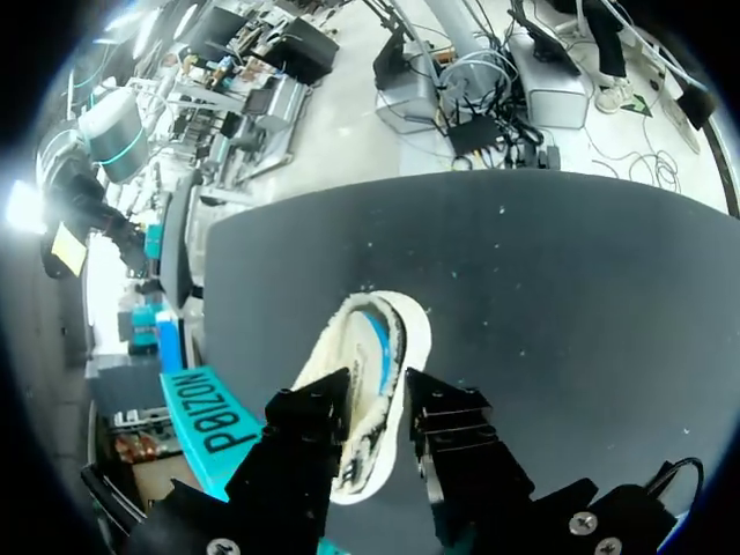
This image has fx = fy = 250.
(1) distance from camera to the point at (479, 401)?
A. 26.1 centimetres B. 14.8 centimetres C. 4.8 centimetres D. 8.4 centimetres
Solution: D. 8.4 centimetres
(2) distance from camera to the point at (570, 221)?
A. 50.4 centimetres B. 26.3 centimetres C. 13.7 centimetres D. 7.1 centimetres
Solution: C. 13.7 centimetres
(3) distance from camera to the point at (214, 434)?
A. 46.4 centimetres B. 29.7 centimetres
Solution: B. 29.7 centimetres
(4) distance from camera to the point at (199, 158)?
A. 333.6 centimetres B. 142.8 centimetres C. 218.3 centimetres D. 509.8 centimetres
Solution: C. 218.3 centimetres
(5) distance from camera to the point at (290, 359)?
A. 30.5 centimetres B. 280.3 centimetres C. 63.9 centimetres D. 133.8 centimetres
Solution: A. 30.5 centimetres
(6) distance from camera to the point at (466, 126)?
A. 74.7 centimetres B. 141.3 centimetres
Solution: A. 74.7 centimetres
